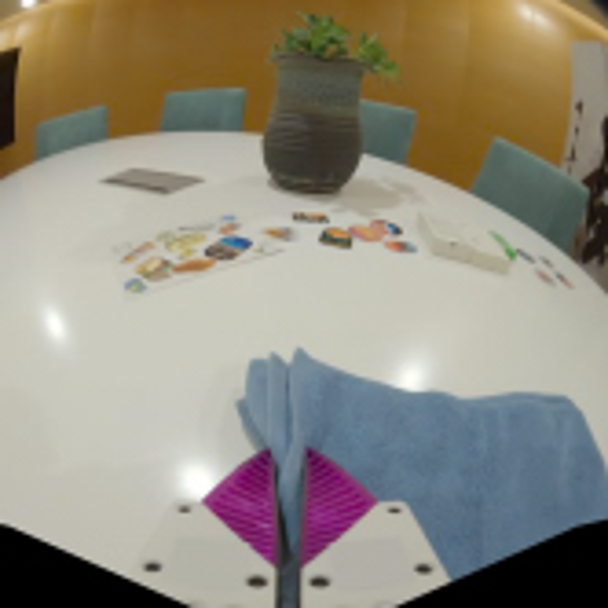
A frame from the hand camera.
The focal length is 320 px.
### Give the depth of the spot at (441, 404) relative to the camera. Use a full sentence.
In camera coordinates, the spot at (441, 404) has a depth of 21.8 cm.

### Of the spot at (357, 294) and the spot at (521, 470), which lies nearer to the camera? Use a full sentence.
Of the two, the spot at (357, 294) and the spot at (521, 470), the one nearest the camera is the spot at (521, 470).

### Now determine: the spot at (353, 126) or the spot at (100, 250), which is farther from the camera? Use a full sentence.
When the spot at (353, 126) and the spot at (100, 250) are compared by camera distance, the farther is the spot at (353, 126).

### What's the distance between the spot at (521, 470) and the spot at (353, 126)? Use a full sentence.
In the real scene, the spot at (521, 470) and the spot at (353, 126) are separated by 59.0 cm, point to point.

